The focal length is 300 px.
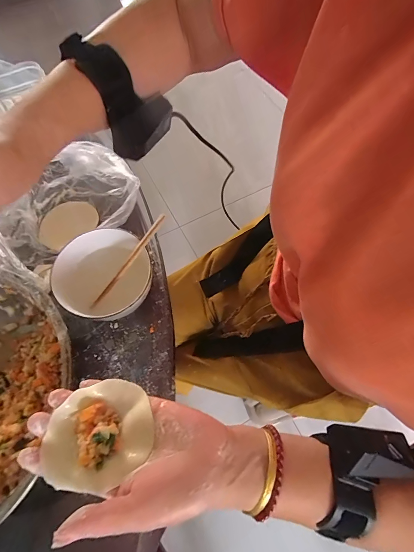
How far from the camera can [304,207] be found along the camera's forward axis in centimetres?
22.5

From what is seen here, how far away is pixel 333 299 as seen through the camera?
8.68 inches

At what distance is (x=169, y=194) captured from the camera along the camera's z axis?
4.022 ft

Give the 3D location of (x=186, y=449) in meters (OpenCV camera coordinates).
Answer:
(-0.015, 0.126, 0.218)

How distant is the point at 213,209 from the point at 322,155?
1.14 m

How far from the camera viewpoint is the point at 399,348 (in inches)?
7.16

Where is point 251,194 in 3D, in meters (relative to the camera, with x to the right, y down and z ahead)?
(0.200, -0.362, 1.338)

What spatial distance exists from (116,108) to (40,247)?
21.8 centimetres

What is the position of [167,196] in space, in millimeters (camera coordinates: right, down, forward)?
(-163, -327, 1225)

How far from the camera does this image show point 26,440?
264 millimetres

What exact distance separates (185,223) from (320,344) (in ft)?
3.65

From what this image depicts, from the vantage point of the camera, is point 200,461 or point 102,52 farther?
point 102,52

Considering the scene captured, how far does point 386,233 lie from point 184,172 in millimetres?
1116

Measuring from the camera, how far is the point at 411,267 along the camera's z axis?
17.5 cm

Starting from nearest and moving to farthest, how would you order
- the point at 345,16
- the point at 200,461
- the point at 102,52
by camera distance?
the point at 345,16 < the point at 200,461 < the point at 102,52

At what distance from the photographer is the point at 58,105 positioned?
0.790 feet

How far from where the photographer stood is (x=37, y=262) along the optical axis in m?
0.40

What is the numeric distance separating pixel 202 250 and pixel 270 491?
3.836 ft

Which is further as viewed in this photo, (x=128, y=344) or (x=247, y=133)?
(x=247, y=133)

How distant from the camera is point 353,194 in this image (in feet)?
0.64

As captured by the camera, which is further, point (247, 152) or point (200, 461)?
point (247, 152)

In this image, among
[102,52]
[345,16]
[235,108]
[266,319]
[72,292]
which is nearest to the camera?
[345,16]

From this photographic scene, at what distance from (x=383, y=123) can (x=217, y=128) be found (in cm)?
116.3
